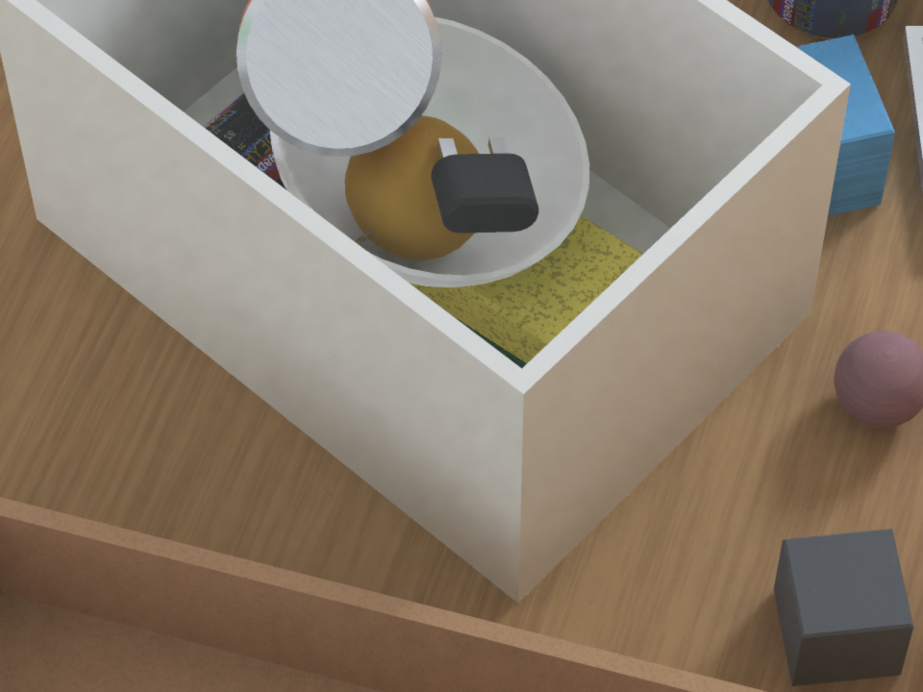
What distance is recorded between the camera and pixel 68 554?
3.971 feet

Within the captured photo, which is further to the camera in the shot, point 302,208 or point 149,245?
point 149,245

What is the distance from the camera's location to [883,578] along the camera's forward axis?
121.3 cm

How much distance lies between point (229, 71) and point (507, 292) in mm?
203

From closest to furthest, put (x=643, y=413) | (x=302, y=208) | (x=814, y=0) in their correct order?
1. (x=302, y=208)
2. (x=643, y=413)
3. (x=814, y=0)

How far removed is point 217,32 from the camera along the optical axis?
1.381 metres

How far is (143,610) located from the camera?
4.053ft

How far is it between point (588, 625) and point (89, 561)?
214 mm

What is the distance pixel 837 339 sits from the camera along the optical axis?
1332 millimetres

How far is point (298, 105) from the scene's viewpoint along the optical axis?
121.9 cm

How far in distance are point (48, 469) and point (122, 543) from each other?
11.8 cm

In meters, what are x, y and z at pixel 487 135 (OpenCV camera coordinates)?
(0.012, -0.095, 1.335)

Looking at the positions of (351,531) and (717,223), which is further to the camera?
(351,531)

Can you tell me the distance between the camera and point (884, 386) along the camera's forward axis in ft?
4.180

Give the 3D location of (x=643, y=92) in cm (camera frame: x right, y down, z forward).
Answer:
(8.0, -11.2, 130.0)

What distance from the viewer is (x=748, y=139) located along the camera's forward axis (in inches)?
49.75

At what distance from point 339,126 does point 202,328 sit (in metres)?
0.138
